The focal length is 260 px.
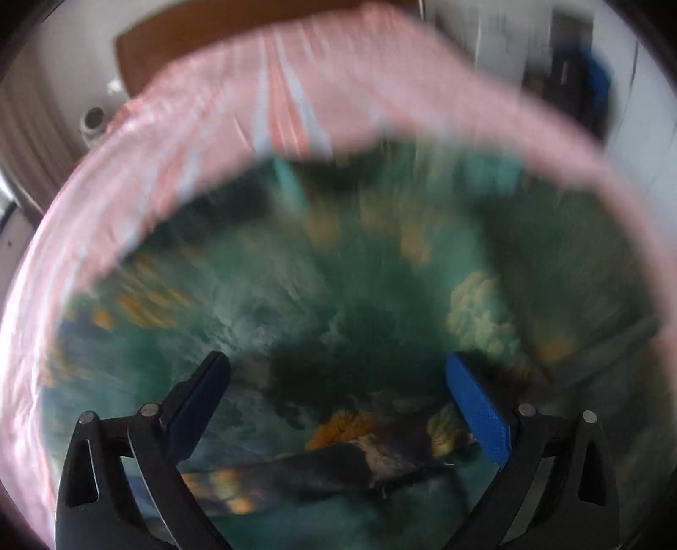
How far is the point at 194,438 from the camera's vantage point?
2.69 inches

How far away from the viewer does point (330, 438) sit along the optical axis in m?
0.096

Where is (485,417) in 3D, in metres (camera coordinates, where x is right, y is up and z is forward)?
(0.049, -0.044, 0.069)

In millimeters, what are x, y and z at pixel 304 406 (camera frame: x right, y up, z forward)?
(-13, -53, 104)

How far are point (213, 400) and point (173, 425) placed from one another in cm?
3.0

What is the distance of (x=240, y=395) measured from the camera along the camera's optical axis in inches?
4.28

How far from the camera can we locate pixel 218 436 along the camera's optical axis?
101mm

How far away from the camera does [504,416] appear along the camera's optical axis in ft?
0.197

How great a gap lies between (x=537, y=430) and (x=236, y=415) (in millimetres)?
119

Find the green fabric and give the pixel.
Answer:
(338, 275)

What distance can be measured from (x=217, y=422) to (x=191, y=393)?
0.135 feet

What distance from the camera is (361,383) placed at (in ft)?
0.351

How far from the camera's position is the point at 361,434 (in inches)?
3.80

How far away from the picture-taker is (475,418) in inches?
2.95
